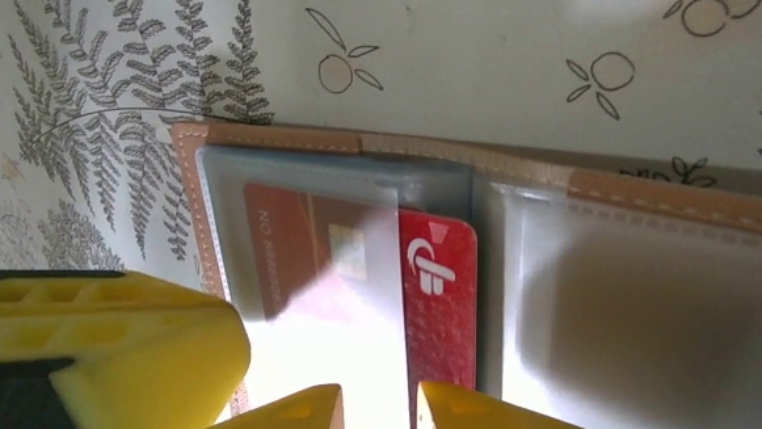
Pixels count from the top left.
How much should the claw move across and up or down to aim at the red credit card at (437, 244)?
right 10 millimeters, up 30 millimeters
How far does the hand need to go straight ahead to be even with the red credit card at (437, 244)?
8 millimeters
